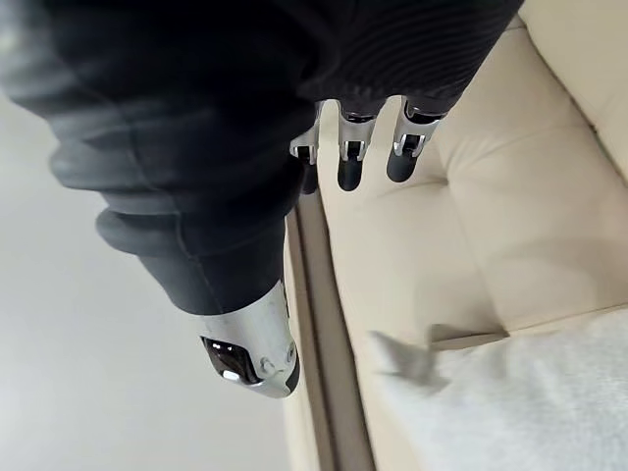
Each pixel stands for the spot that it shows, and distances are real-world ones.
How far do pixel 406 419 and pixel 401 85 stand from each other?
1.099 ft

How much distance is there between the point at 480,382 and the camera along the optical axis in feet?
0.97

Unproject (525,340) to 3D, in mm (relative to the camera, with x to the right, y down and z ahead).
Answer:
(218, 94, 295)

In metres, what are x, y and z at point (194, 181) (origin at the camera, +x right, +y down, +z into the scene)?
(-0.020, -0.012, 0.052)

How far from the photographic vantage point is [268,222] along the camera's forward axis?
62mm

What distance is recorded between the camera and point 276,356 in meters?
0.08

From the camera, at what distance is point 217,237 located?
5.9cm

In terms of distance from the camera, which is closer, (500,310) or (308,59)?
(308,59)

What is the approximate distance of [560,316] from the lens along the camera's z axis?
296mm

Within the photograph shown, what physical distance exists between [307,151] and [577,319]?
1.036 ft

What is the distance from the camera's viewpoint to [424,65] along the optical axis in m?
0.07

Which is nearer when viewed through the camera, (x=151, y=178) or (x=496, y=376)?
(x=151, y=178)

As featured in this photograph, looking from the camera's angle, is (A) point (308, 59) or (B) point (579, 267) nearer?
(A) point (308, 59)

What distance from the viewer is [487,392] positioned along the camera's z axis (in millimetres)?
290

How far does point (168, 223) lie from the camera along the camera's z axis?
0.06 m

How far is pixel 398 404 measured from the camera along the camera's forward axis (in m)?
0.32

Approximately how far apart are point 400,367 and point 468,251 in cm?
16.7

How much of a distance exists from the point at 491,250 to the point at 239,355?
0.37 metres

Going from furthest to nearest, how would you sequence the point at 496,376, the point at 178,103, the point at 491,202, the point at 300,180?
the point at 491,202 → the point at 496,376 → the point at 300,180 → the point at 178,103

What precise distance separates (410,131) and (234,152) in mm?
115

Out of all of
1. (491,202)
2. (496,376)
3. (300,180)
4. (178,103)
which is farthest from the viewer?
(491,202)

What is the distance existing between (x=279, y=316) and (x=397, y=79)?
66 mm

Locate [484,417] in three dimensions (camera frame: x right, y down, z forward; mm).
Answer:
(169, 163, 281)
